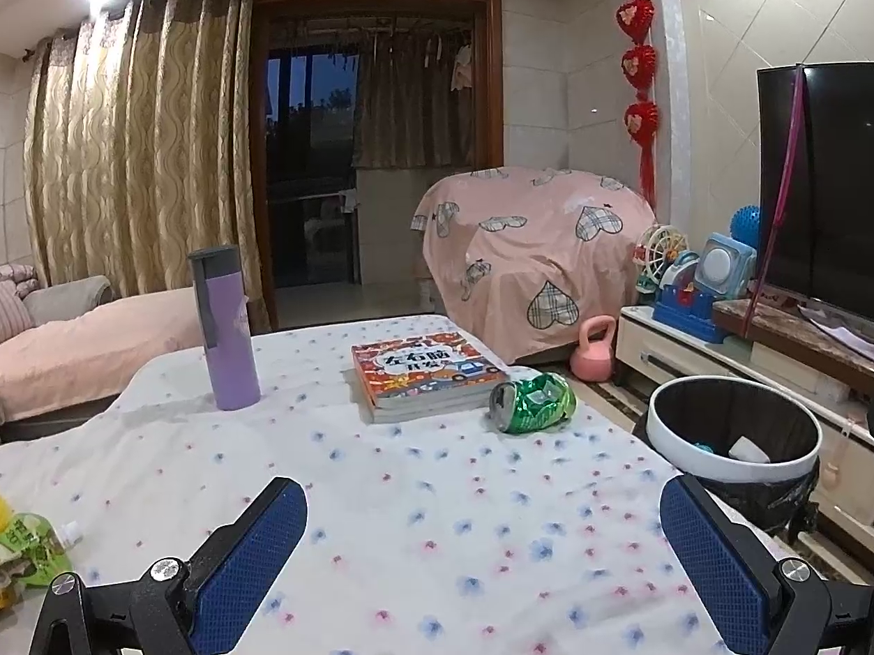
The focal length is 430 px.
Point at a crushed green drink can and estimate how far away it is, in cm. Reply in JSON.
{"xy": [529, 405], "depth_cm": 43.0}
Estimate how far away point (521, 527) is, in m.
0.302
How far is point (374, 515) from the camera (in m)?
0.312
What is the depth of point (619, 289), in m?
1.613
